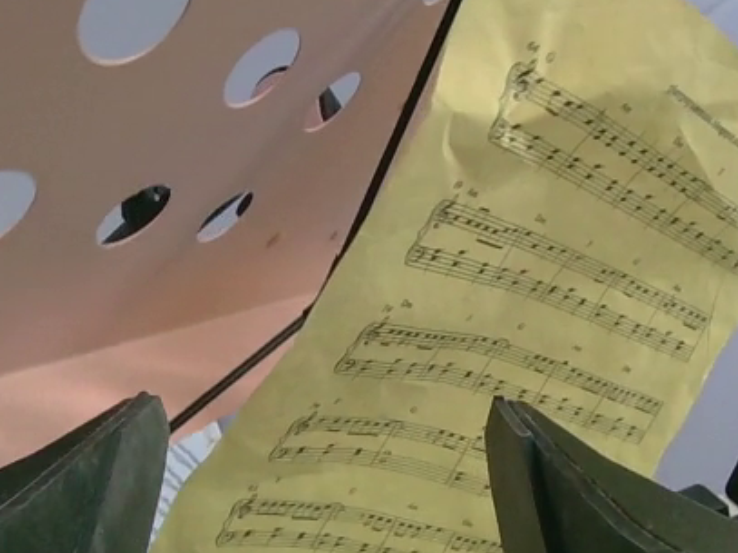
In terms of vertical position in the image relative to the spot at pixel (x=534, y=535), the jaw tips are further up.
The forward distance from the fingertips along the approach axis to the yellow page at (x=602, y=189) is 101 mm.
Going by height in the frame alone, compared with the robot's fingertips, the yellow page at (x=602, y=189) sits higher.
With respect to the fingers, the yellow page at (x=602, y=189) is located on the right.
